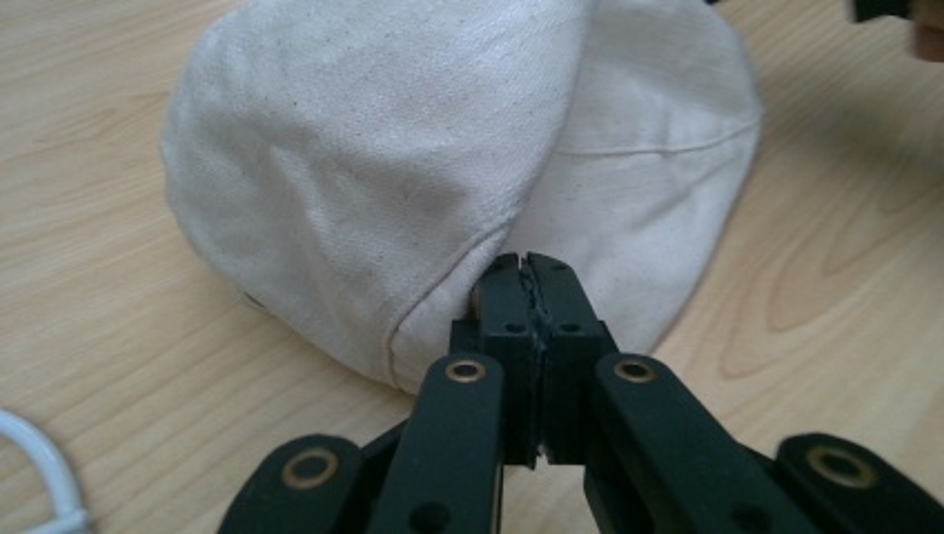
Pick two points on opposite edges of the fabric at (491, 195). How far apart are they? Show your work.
Real span ≈ 20.7 cm
Edges: (170, 195), (733, 195)
Apparent span = 733 - 170 = 563 px
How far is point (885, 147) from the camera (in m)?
0.223
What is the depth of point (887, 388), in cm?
15.6
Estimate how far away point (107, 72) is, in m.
0.265
